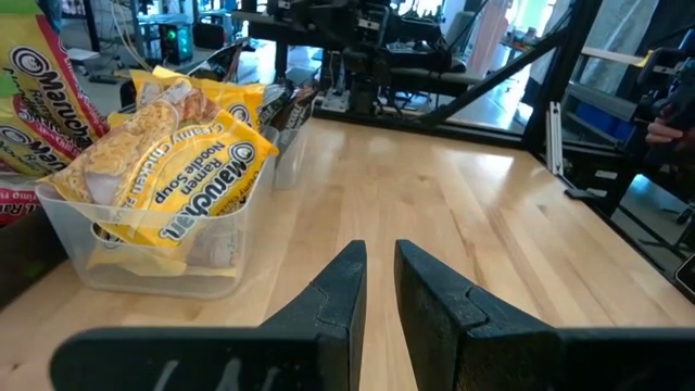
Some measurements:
From the fingertips, the distance to the packet at <35, 61> comes to 0.304 meters.
